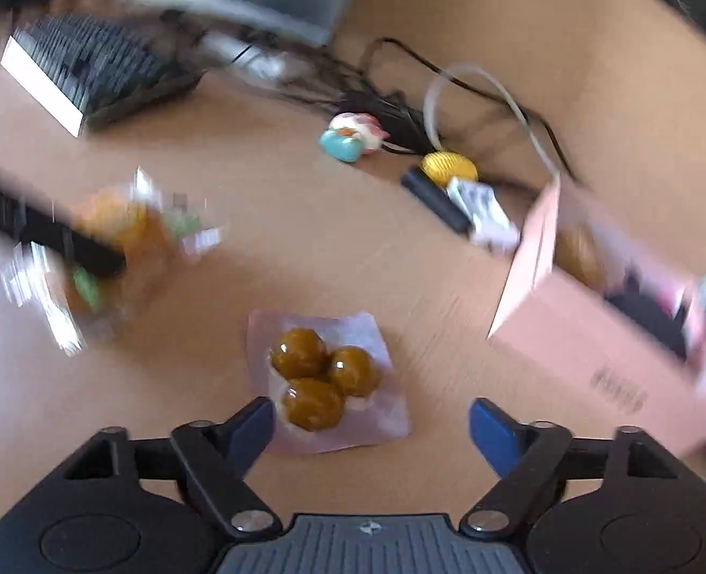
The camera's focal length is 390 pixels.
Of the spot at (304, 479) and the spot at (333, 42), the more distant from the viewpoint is the spot at (333, 42).
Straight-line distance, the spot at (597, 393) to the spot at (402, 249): 17 cm.
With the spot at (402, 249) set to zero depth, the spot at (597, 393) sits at -6 cm.
